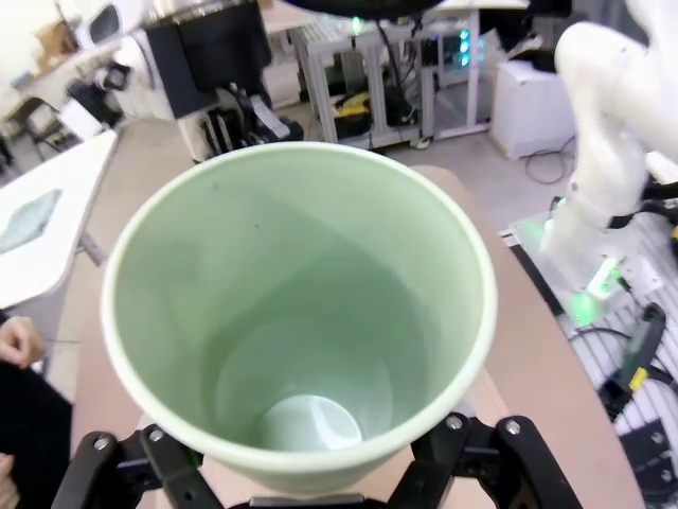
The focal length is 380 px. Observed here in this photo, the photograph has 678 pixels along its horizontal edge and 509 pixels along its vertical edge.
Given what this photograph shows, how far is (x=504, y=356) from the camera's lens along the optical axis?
1.214 ft

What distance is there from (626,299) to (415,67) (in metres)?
1.61

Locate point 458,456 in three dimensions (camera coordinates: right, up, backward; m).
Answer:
(0.033, -0.050, -0.087)

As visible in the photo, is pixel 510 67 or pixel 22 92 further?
pixel 22 92

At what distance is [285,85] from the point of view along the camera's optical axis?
2879mm

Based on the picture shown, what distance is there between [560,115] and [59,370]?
9.685 feet

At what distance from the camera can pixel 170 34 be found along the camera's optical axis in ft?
0.64

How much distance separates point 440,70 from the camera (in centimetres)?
253.3

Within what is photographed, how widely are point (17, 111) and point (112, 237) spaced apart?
1.72 m

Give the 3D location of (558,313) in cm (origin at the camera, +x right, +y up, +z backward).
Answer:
(36.7, -8.2, -54.3)

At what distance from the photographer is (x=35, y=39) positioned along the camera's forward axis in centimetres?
214.3

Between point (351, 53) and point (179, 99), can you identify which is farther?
point (351, 53)

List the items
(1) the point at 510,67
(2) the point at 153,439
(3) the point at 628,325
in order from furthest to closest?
(1) the point at 510,67
(3) the point at 628,325
(2) the point at 153,439

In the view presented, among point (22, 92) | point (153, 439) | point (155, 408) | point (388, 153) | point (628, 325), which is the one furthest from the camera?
point (22, 92)

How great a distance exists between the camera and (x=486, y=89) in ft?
7.69

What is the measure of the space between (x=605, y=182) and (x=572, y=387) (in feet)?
0.90

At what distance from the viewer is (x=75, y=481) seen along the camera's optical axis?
0.231 ft

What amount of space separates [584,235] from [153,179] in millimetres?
2468

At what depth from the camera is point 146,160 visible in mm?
2522

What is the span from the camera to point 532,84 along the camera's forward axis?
1617mm

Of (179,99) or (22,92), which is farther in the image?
(22,92)

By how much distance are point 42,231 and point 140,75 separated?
70.5 centimetres

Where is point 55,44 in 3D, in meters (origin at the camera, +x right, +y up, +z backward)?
(-2.313, 1.830, -2.237)
